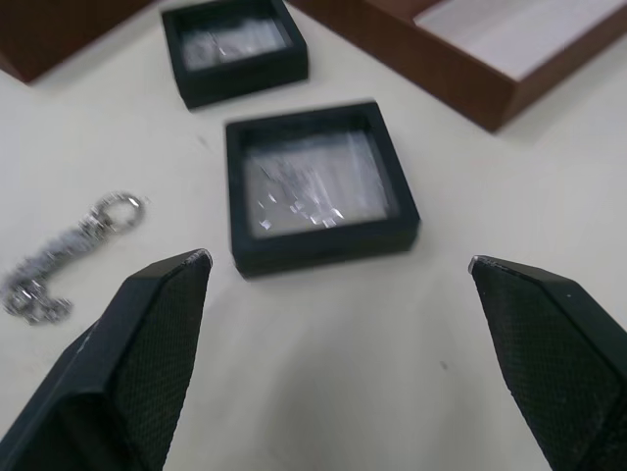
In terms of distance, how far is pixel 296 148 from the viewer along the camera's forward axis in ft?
0.542

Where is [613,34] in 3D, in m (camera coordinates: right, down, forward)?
(0.153, -0.102, 0.190)

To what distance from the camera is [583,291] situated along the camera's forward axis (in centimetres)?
7.2

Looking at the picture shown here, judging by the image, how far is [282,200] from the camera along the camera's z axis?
0.514 ft

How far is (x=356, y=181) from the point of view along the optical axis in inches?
6.33

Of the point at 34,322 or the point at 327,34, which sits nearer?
the point at 34,322

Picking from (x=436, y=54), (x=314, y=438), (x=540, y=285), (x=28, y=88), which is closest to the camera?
(x=540, y=285)

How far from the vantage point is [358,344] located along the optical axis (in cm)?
12.7

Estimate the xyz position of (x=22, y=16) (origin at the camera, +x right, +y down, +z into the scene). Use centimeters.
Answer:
(-14.8, -11.2, 19.4)

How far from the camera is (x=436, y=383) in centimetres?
11.6

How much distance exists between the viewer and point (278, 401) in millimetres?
118

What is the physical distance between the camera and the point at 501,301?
8.9 cm

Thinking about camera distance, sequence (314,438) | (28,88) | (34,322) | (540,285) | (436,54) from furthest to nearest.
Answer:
(28,88), (436,54), (34,322), (314,438), (540,285)

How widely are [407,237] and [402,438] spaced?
63 millimetres

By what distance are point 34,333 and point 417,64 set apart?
0.645ft

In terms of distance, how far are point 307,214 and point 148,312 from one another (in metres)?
0.094

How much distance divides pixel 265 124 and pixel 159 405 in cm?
12.1

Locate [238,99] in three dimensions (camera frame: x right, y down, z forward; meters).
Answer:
(-0.037, -0.069, 0.193)

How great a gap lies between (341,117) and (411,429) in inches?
4.68

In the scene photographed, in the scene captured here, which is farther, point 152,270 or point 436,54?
point 436,54

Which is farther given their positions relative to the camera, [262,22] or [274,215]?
[262,22]

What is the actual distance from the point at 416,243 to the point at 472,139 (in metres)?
0.063

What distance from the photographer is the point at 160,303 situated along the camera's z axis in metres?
0.069
